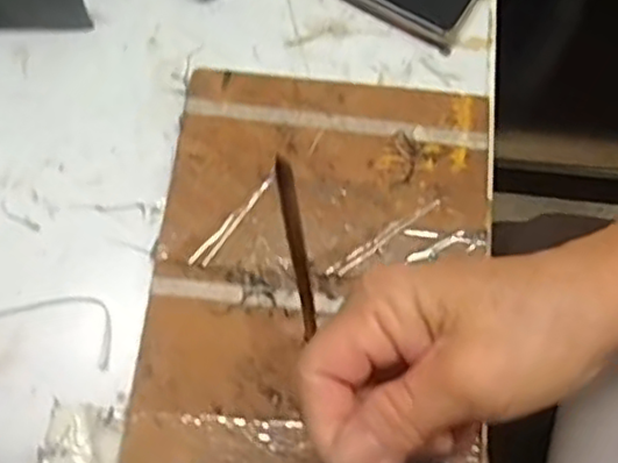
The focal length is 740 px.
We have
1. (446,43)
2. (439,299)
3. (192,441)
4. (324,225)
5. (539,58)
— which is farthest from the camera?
(539,58)

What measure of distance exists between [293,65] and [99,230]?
0.504 ft

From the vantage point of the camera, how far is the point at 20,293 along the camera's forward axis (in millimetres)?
404

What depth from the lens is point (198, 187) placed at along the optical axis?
41.5 cm

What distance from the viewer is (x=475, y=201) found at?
0.412 m

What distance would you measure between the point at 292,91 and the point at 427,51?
9.1cm

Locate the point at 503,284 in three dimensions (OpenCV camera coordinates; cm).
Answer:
(6.1, 1.7, 23.3)

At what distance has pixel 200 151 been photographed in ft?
1.382

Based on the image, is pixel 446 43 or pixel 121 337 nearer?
pixel 121 337

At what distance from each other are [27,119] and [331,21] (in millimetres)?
195

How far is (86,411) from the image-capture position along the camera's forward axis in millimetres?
385

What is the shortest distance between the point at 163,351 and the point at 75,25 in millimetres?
216

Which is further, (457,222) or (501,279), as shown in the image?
(457,222)

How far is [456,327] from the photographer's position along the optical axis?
228 millimetres

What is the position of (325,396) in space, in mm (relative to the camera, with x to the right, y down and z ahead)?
(5, 53, 242)

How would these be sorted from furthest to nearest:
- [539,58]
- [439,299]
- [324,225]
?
[539,58] > [324,225] > [439,299]

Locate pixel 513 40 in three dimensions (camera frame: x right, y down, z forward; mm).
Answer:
(262, -245, 938)

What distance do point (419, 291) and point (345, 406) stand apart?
46 millimetres

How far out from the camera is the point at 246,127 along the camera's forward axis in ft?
1.394

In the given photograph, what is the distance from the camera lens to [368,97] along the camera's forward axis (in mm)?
431

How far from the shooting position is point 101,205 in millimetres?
423

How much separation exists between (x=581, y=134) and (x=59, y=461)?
0.896 metres

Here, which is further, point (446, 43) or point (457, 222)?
point (446, 43)
